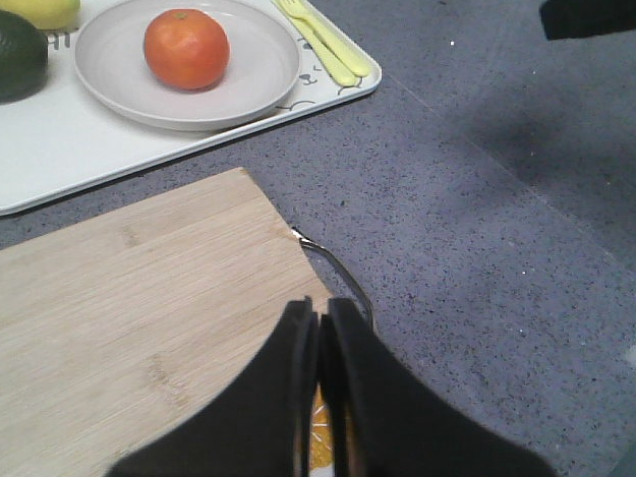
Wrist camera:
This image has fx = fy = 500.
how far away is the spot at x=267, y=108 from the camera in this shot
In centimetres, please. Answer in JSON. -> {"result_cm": 41.9}
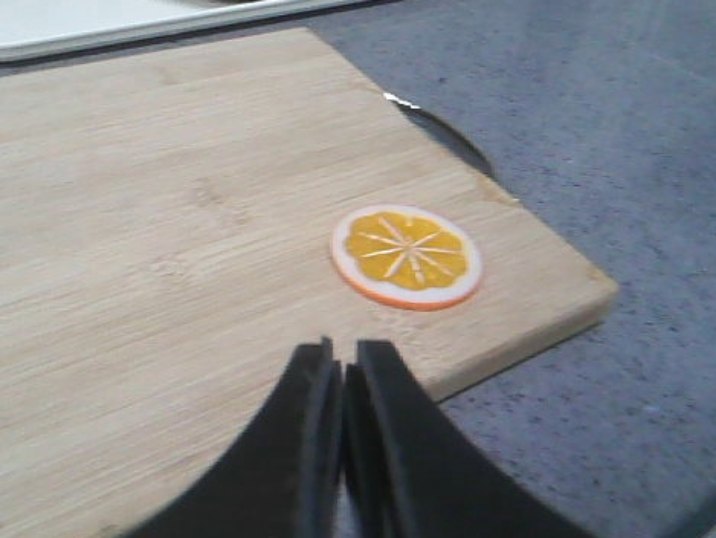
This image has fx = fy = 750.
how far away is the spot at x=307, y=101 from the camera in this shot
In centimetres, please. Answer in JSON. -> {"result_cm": 37.0}
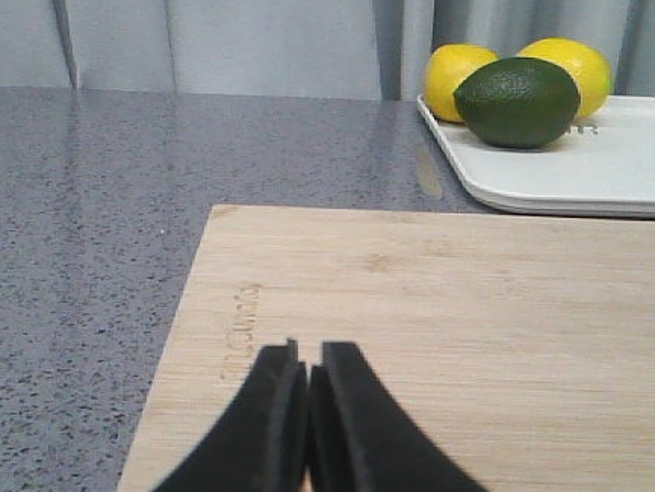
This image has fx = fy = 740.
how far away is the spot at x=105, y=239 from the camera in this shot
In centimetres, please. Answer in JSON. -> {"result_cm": 37.7}
